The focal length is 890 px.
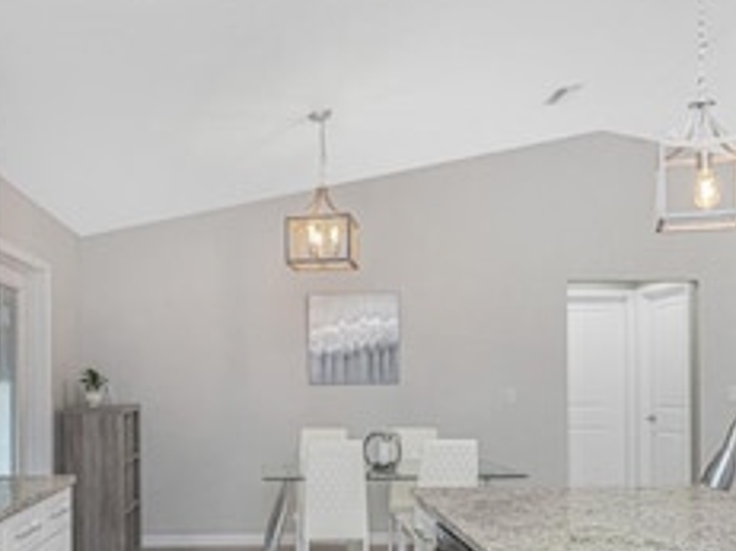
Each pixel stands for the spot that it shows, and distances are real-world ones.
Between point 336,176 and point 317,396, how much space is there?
63.1 inches

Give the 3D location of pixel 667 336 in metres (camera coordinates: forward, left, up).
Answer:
(7.42, -2.38, -0.53)

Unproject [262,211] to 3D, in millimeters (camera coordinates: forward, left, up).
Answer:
(6640, 811, 448)

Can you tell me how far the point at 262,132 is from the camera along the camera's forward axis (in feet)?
16.4

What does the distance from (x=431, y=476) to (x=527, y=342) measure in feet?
7.13

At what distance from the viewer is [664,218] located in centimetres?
321

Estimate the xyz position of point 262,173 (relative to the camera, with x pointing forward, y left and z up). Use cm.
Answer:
(587, 71, 64)

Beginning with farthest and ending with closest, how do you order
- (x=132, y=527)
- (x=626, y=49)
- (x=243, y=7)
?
(x=132, y=527) → (x=626, y=49) → (x=243, y=7)

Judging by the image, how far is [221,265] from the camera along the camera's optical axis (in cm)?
654

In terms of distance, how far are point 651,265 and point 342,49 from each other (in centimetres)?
378

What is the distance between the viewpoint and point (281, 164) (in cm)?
576

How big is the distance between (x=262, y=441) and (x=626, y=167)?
3.40 meters

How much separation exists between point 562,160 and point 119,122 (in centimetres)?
378

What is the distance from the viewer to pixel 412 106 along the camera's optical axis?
5163 mm

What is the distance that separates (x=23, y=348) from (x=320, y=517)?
7.00ft

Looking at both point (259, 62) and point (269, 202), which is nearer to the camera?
point (259, 62)

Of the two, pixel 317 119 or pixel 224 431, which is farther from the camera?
pixel 224 431

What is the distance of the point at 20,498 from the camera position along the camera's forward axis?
279 cm

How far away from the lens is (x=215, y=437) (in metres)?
6.40

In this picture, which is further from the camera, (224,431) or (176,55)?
(224,431)

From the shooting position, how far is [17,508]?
8.53 ft

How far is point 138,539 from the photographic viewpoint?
598 cm

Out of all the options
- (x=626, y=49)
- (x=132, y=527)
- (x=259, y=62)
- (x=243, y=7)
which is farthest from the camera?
(x=132, y=527)
